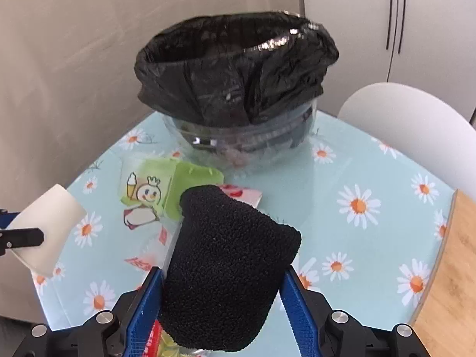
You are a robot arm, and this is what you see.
### Which sits closer to the camera, the black bag @ x=235, y=66 or the black foam sleeve @ x=228, y=264, in this frame? Return JSON.
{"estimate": "black foam sleeve"}

### Estimate how far the black foam sleeve @ x=228, y=264 lies from the black bag @ x=235, y=66 in the physical scene. [mm] Return JSON.
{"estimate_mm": 168}

### How much is the width of the black foam sleeve @ x=228, y=264 (mm)? Return JSON.
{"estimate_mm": 54}

